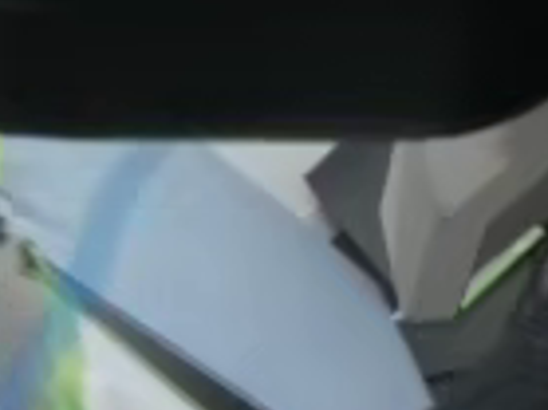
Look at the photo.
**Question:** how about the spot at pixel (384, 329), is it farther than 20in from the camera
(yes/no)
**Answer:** Yes

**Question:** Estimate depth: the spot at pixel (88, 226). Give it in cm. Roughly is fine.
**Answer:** Around 101cm

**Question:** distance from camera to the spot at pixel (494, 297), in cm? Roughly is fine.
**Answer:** Around 138cm

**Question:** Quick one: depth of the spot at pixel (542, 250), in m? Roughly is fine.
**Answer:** Around 1.37m

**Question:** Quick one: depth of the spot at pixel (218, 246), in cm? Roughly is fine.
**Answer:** Around 121cm

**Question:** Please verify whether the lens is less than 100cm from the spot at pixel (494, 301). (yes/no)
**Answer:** No

